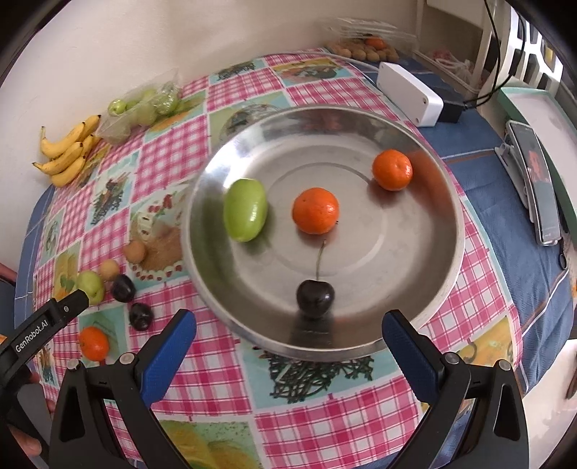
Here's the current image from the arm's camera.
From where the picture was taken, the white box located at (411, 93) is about 19cm away.
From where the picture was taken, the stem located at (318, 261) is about 18cm away.
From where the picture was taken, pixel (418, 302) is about 13cm away.
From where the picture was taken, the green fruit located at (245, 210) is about 17cm away.
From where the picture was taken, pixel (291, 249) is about 18cm away.
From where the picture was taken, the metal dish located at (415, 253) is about 16cm away.
